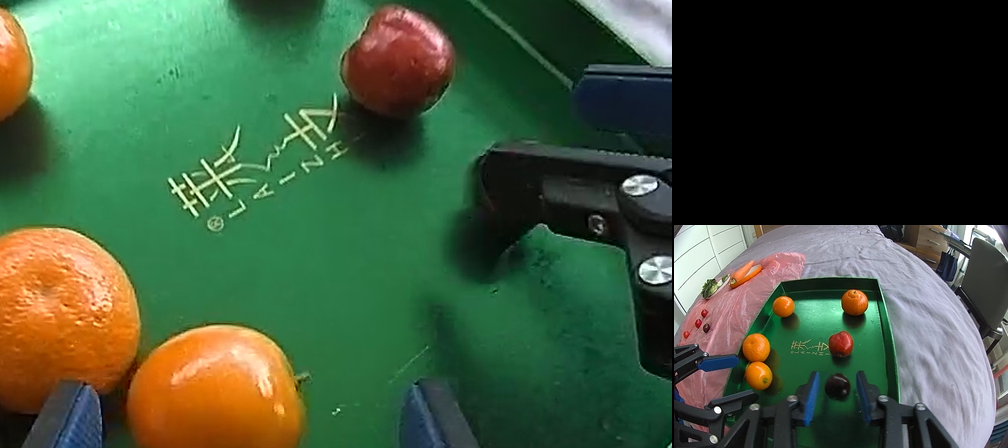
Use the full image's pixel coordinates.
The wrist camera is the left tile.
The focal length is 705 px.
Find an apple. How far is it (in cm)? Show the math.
Location: (399, 61)
Opposite edges: (357, 37), (441, 96)
Size in the image = √((441 − 357)² + (96 − 37)²) = 103 px
Actual size ≈ 3.0 cm
Distance = focal length × actual size ÷ size in the image = 705 × 3.0 ÷ 103 = 20.5 cm
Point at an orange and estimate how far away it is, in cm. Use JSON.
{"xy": [215, 411], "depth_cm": 14.0}
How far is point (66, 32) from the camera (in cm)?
23.9
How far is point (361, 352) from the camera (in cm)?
17.7
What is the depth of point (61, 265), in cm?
15.3
